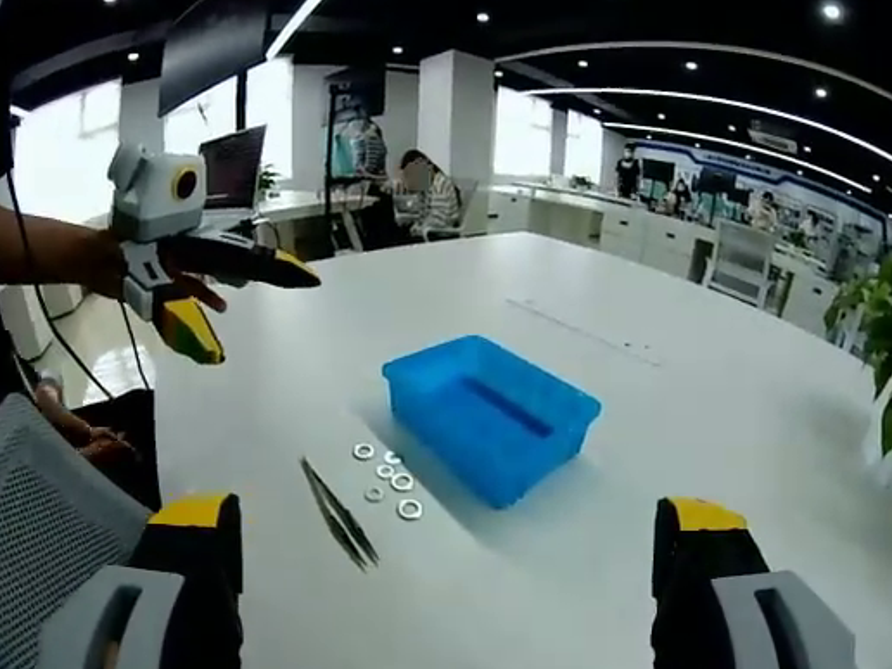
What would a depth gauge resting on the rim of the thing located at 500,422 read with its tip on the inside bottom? Approx. 5.2cm
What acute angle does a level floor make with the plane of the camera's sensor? Approx. 64 deg
